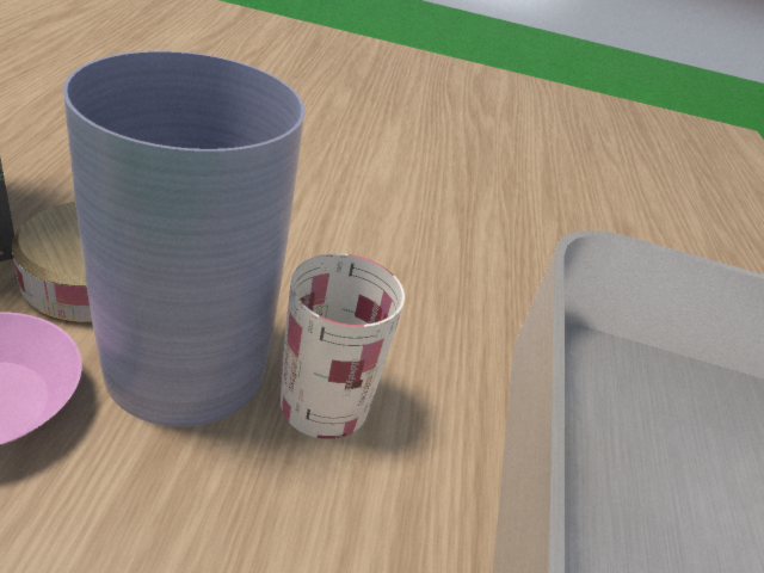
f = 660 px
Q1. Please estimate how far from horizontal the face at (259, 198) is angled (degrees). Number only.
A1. 90

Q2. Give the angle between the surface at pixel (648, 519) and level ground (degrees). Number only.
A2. 0

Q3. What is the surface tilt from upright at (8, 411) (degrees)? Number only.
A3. 90

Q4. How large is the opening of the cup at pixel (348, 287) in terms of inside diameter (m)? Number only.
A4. 0.05

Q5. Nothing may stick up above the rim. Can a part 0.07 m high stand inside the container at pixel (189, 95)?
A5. yes

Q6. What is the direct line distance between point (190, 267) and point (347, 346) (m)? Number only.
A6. 0.08

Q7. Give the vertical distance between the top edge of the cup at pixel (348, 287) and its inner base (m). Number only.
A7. 0.08

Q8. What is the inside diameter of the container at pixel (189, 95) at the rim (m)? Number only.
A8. 0.09

